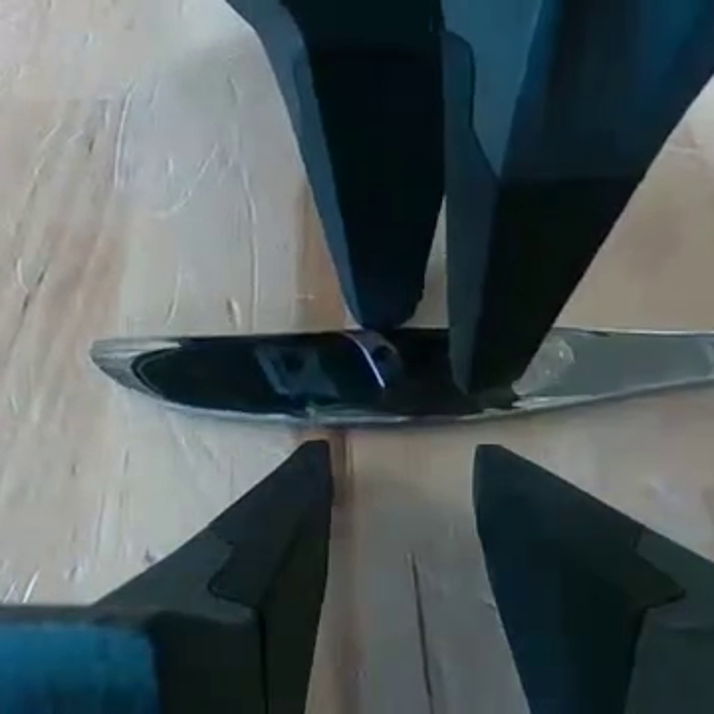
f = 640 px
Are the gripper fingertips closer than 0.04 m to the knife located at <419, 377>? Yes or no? yes
